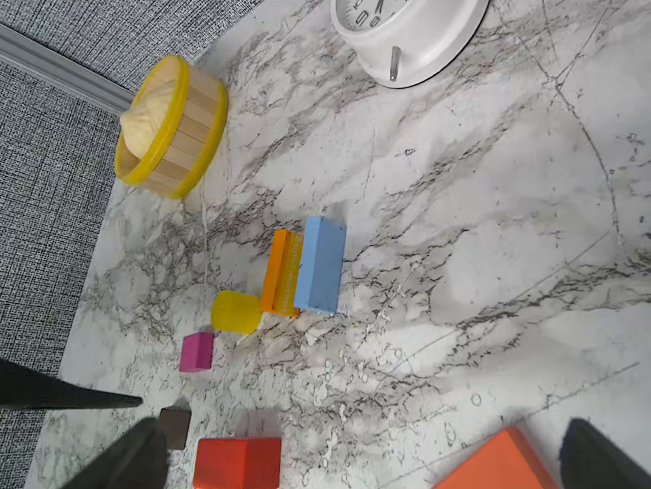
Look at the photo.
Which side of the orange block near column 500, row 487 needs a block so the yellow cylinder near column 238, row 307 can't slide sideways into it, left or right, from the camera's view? Left
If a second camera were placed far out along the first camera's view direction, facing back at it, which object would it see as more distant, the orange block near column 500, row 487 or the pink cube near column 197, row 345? The orange block
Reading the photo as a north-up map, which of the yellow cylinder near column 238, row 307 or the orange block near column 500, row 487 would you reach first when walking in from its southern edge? The orange block
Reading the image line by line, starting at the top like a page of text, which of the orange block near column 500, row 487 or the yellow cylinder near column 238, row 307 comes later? The orange block
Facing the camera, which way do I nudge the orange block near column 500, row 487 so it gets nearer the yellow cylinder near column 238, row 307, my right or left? Right
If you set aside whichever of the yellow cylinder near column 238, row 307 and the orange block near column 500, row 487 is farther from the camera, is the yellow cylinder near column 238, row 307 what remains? No
